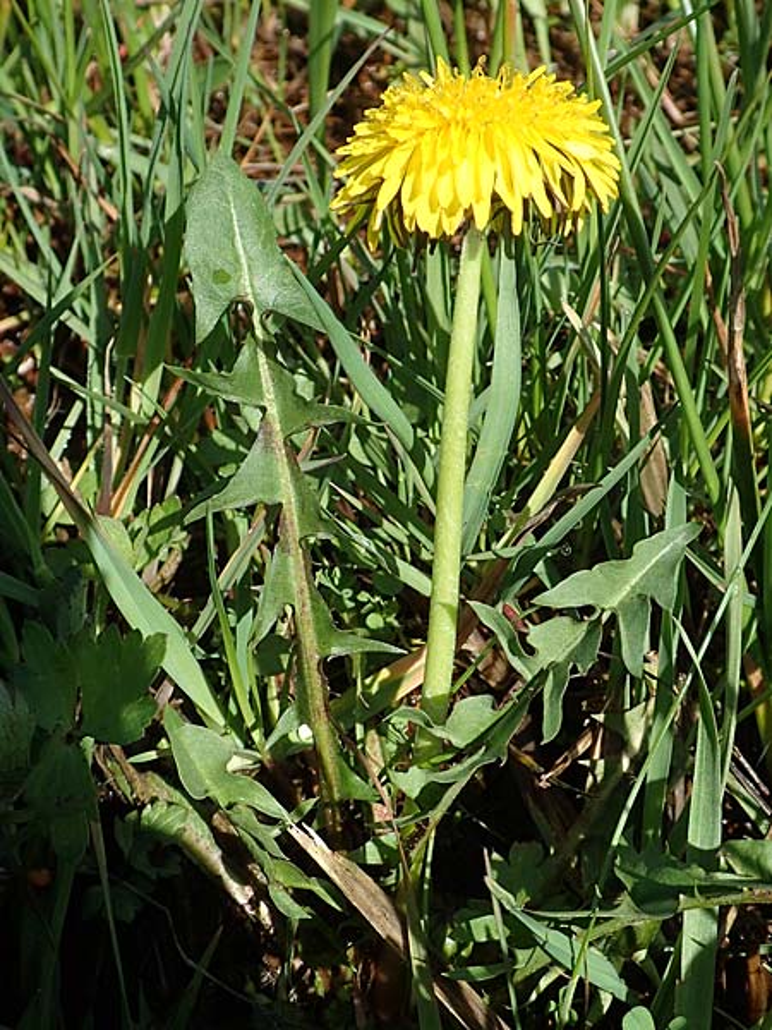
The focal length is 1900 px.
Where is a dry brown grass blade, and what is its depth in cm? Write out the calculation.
Position in the image: (493, 569)
Edges: (393, 702), (599, 390)
Apparent span = sqrt((599 - 393)**2 + (702 - 390)**2) = 374 px
Physical span ~ 6.2 cm
Distance from the camera = focal length * physical span / apparent span = 1900 * 6.2 / 374 = 31.5 cm
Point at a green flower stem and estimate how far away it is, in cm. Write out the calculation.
Position in the image: (453, 484)
Edges: (436, 721), (474, 227)
Apparent span = sqrt((474 - 436)**2 + (721 - 227)**2) = 495 px
Physical span ~ 7.1 cm
Distance from the camera = focal length * physical span / apparent span = 1900 * 7.1 / 495 = 27.3 cm
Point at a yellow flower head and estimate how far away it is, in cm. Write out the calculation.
Position in the image: (477, 153)
Edges: (340, 167), (611, 146)
Apparent span = sqrt((611 - 340)**2 + (167 - 146)**2) = 272 px
Physical span ~ 3.7 cm
Distance from the camera = focal length * physical span / apparent span = 1900 * 3.7 / 272 = 25.8 cm
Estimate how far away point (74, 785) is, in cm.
28.0
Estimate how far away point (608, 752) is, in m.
0.310
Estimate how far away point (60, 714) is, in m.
0.285
